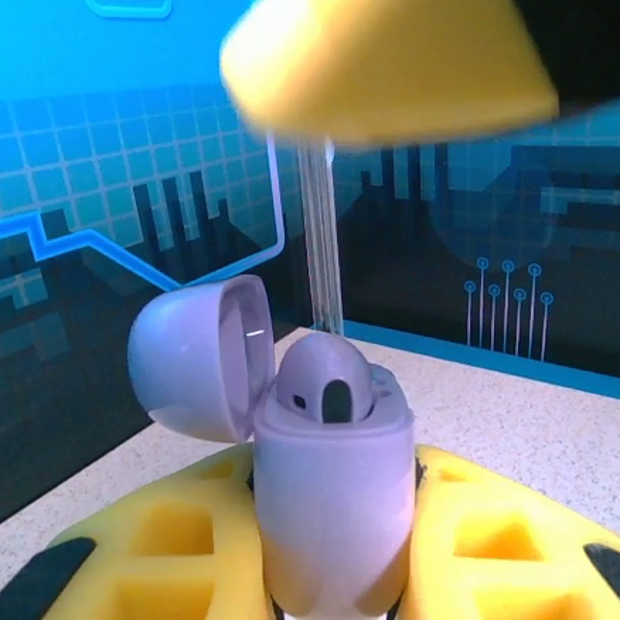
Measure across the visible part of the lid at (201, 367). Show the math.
True size ≈ 2.0 cm
Endpoints: (201, 285), (201, 439)
Apparent size = 439 - 285 = 154 px
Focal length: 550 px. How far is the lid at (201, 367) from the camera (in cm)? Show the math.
Distance from the camera = focal length × true size / apparent size = 550 × 2.0 / 154 = 7.1 cm
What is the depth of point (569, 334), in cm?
74.9
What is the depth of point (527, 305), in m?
0.77
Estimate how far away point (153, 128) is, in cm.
65.3
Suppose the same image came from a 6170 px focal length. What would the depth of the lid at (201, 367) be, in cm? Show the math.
Distance from the camera = focal length × true size / apparent size = 6170 × 2.0 / 154 = 80.1 cm
